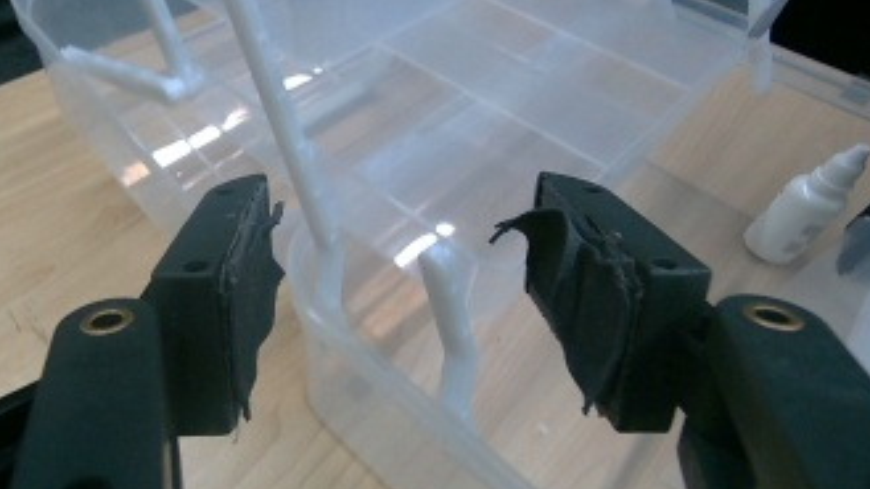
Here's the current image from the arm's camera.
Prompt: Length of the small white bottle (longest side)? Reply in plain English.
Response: The physical length of the small white bottle comes to roughly 0.086 m.

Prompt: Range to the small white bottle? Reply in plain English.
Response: From the lens, the small white bottle is about 0.325 m away.

